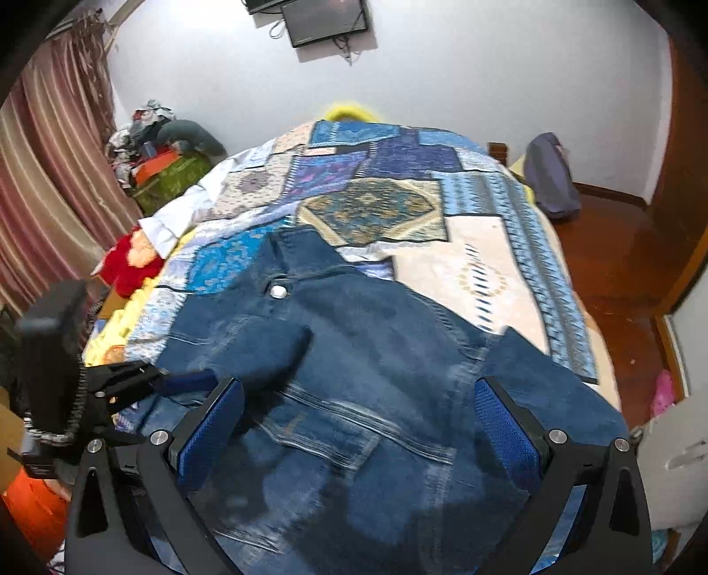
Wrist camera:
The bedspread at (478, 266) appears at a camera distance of 29.7cm.
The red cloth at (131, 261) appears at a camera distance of 57.8cm.
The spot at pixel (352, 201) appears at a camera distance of 42.1cm.
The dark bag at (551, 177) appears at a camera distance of 102.7cm.
